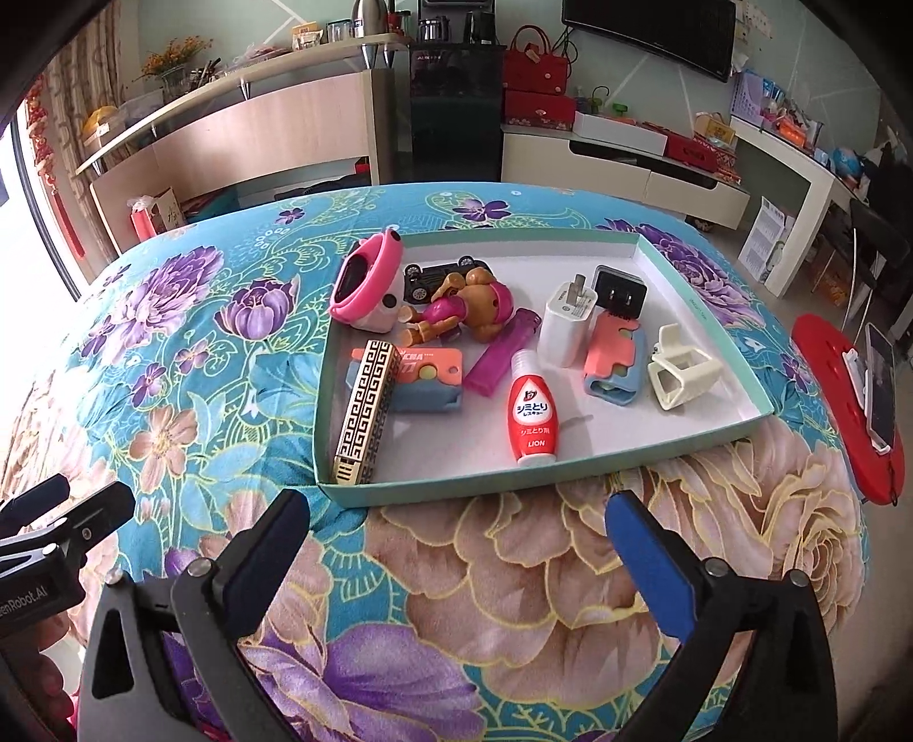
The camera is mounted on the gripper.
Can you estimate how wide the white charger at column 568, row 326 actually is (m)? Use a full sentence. For the white charger at column 568, row 326, the width is 0.029 m.
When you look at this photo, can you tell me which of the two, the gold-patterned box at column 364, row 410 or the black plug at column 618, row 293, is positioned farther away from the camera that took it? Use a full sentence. Between the gold-patterned box at column 364, row 410 and the black plug at column 618, row 293, the greater distance from the camera belongs to the black plug.
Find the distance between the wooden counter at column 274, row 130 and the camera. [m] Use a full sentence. In this image, the depth of the wooden counter at column 274, row 130 is roughly 1.026 m.
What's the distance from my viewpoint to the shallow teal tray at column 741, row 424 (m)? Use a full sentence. Seen from the camera, the shallow teal tray at column 741, row 424 lies at a depth of 0.165 m.
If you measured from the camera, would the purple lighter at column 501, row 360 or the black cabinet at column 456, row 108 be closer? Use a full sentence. Of the purple lighter at column 501, row 360 and the black cabinet at column 456, row 108, the lower depth value goes to the purple lighter.
